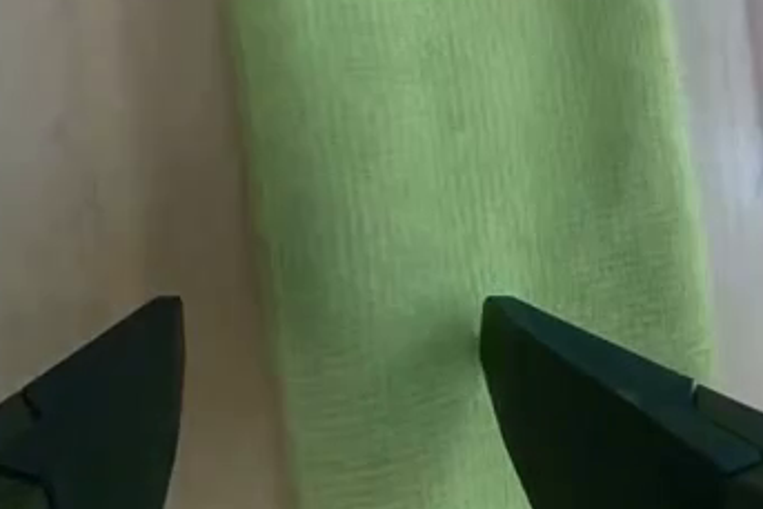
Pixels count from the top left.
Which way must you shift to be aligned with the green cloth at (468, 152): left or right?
Right.
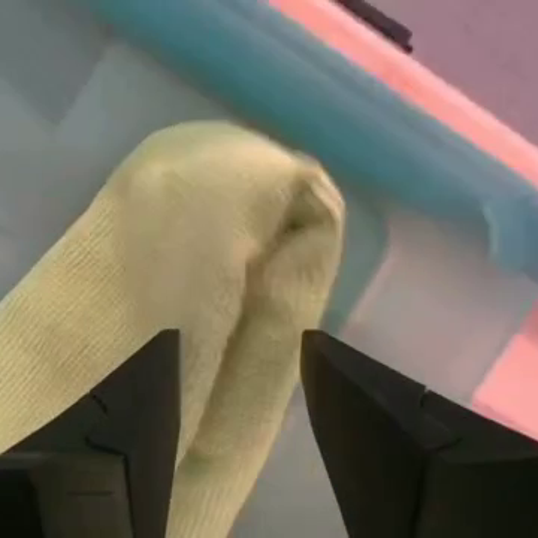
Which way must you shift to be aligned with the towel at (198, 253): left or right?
Left.
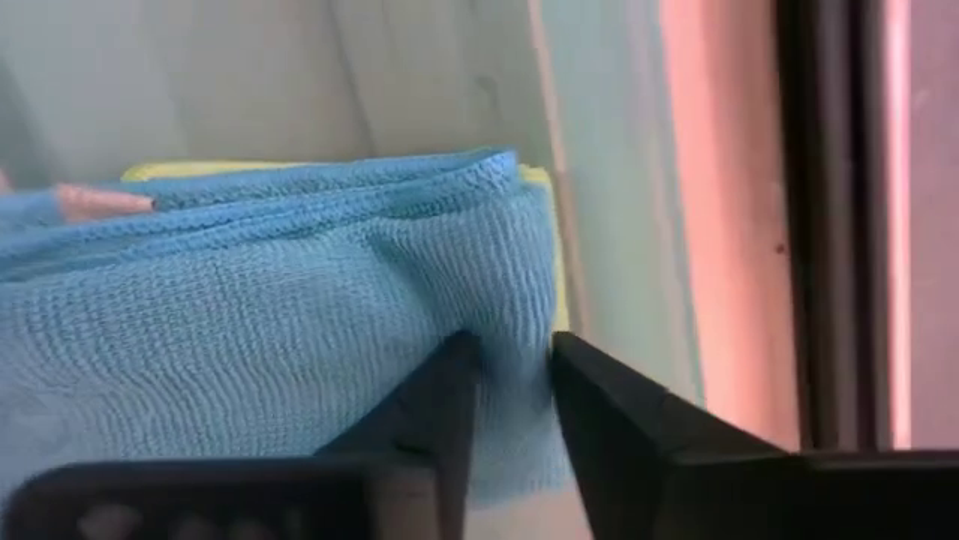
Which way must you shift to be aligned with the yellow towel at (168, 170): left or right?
Left.
